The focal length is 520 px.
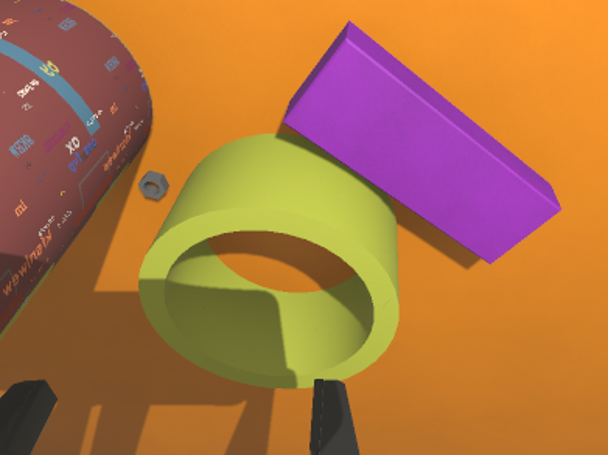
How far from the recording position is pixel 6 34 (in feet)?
0.489

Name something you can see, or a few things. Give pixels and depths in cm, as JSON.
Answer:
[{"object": "nut", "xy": [150, 188], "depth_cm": 22.0}, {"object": "block", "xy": [419, 146], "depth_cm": 17.4}]

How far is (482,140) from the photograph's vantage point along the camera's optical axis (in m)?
0.176

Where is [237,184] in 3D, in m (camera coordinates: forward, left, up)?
(0.174, 0.021, 0.014)

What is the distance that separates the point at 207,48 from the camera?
18.3 cm

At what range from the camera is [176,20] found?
0.586 ft

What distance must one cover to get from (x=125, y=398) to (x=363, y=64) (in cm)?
25.7

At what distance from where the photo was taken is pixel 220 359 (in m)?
0.212

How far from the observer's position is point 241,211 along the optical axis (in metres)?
0.163

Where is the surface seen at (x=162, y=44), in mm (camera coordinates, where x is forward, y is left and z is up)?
(184, 47, 62)

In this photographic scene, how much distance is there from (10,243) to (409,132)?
0.383 feet

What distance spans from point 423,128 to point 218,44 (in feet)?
0.246

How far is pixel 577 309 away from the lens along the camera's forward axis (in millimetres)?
235

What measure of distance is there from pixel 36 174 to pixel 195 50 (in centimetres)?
7.5

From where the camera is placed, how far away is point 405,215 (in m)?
0.215
